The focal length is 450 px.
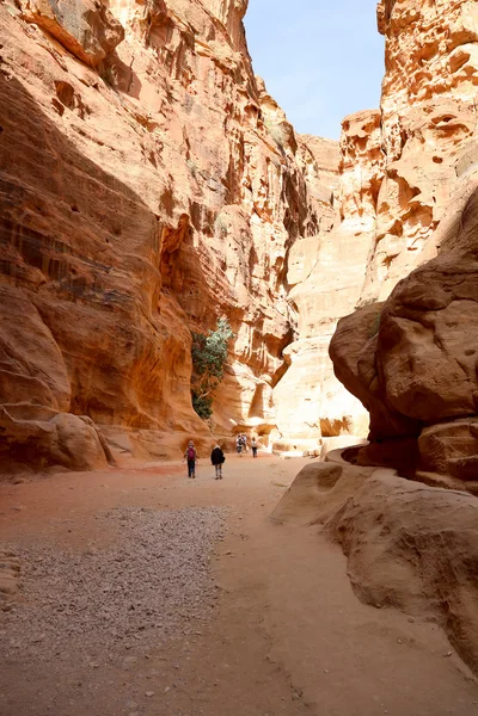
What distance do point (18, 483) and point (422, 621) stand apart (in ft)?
29.7

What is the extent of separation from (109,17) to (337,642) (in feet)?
117

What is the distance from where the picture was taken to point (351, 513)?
5.40 meters

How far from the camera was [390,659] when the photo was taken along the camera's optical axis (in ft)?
10.4

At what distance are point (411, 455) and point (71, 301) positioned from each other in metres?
14.3

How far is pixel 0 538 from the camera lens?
6285 millimetres

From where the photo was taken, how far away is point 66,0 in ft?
84.4

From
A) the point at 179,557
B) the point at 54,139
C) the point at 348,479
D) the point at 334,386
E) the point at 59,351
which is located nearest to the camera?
the point at 179,557

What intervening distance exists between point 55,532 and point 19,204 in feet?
45.6

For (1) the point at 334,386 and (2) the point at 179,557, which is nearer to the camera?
(2) the point at 179,557

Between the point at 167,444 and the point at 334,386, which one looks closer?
the point at 167,444

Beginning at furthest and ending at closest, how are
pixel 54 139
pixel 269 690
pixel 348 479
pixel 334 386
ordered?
pixel 334 386
pixel 54 139
pixel 348 479
pixel 269 690

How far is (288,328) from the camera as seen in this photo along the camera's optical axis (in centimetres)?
4284

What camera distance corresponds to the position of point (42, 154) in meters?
18.3

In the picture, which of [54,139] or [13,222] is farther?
[54,139]

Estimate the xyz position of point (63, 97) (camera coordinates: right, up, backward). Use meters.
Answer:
(-8.66, 12.92, -22.47)

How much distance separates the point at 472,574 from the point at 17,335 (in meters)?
14.0

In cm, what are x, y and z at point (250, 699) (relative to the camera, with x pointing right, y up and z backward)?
(7, -225, -299)

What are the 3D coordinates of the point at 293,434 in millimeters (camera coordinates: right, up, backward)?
(4188, -5937, -34969)

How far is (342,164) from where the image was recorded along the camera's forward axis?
4291 centimetres

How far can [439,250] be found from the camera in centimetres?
1085

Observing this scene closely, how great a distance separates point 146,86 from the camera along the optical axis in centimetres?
3375

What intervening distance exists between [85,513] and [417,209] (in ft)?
89.2
